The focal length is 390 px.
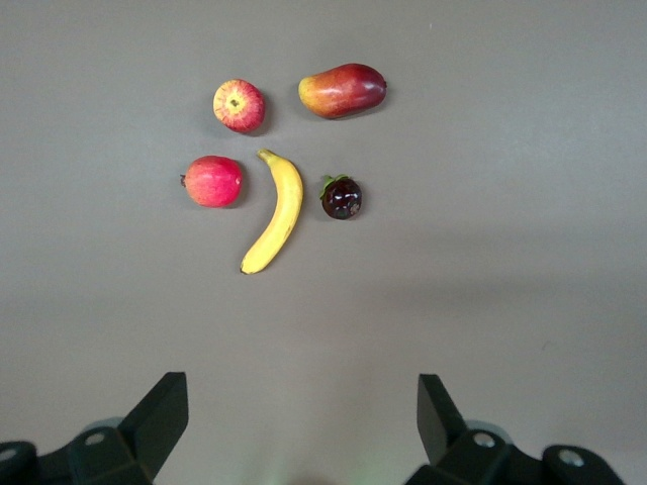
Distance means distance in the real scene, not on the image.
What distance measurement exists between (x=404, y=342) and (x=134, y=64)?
1.975ft

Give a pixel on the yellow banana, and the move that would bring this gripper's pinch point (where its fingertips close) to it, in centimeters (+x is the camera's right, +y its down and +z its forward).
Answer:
[286, 210], offset (-4.8, -11.5, 41.1)

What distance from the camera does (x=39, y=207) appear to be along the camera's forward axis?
622 mm

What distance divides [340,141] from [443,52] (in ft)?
0.647

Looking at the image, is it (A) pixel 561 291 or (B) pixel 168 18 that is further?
(A) pixel 561 291

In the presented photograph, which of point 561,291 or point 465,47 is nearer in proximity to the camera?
point 465,47

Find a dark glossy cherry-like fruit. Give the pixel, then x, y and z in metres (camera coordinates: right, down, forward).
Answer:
[343,198], at (0.023, -0.068, 0.555)

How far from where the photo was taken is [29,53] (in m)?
0.585

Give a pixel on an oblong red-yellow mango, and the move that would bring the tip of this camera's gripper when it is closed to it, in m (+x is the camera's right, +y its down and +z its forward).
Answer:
[343, 90], offset (0.033, -0.274, 0.365)

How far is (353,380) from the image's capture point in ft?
2.156

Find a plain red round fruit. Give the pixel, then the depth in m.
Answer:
(213, 181), 0.541 m

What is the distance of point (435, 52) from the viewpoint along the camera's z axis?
568mm

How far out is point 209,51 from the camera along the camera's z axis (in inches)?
22.75

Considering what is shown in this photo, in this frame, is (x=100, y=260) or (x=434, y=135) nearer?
(x=434, y=135)

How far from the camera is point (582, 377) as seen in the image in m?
0.642

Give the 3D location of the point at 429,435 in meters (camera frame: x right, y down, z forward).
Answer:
(0.034, 0.064, 0.131)

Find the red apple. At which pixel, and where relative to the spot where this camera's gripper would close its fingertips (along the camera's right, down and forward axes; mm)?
(240, 106), offset (-107, -253, 365)

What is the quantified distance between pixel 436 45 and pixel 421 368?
19.75 inches

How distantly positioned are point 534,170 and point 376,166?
0.239 meters

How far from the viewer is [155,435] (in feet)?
0.405

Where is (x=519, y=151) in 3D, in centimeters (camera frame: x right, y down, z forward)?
(29.0, -14.4, 58.6)

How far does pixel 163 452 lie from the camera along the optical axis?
0.129m
